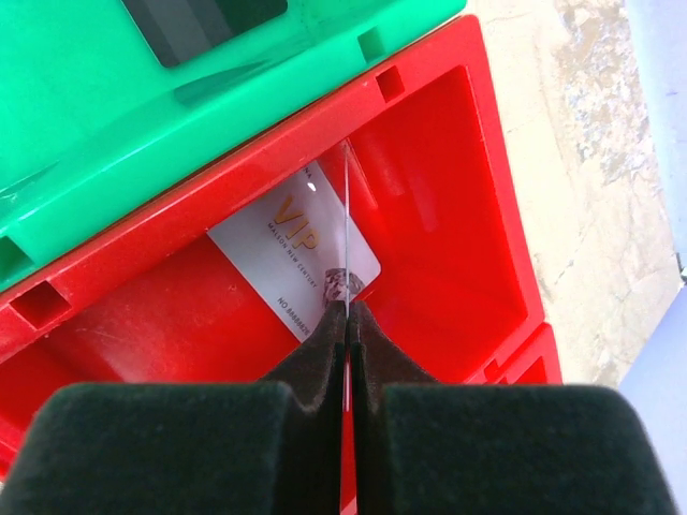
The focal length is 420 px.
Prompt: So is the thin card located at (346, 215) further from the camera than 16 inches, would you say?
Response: No

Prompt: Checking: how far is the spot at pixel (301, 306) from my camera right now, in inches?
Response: Roughly 7.8 inches.

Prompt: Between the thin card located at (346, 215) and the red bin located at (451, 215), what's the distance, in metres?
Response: Best guess: 0.052 metres.

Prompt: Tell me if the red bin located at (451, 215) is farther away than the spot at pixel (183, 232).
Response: Yes

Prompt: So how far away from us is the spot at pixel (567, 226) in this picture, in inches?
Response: About 12.0 inches from the camera.

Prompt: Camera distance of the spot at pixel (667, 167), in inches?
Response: Maybe 14.3 inches.

